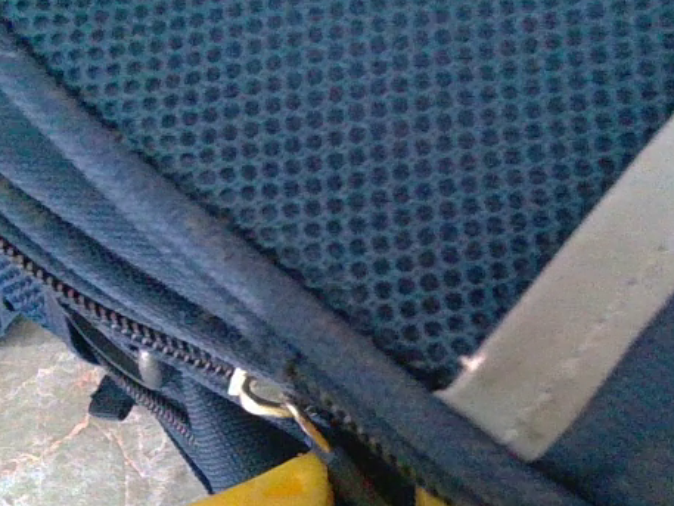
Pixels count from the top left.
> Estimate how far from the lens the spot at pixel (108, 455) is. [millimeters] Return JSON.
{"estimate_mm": 231}
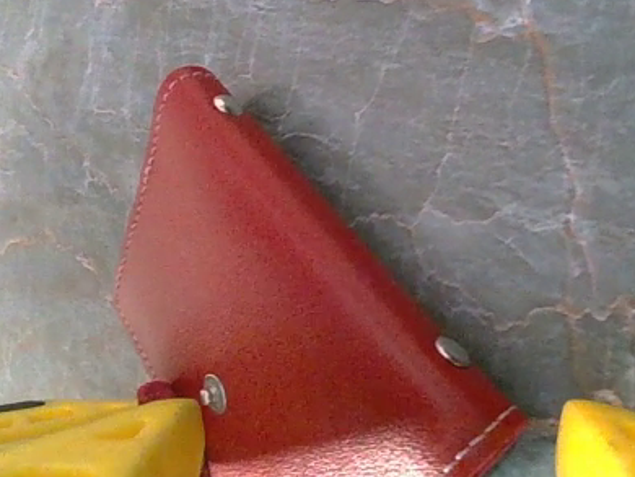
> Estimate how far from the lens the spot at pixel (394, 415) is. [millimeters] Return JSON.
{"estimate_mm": 106}
